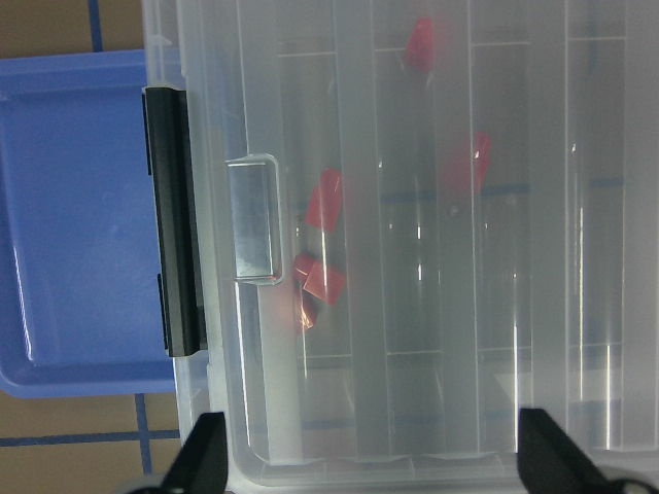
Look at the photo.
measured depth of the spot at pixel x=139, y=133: 18.5 inches
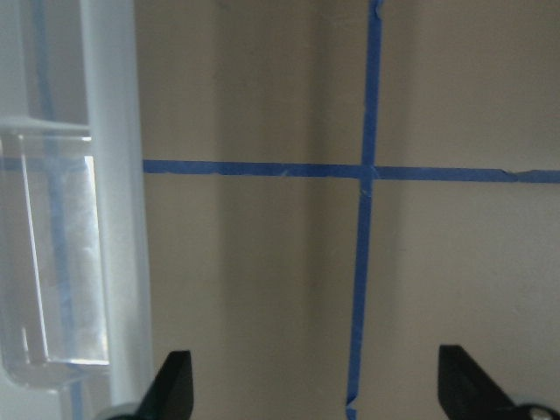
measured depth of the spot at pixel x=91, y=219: 12.5 inches
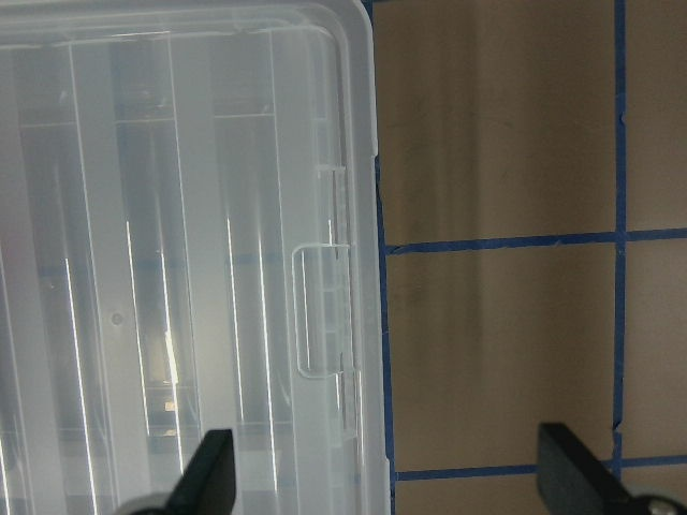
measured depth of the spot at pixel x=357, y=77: 11.6 inches
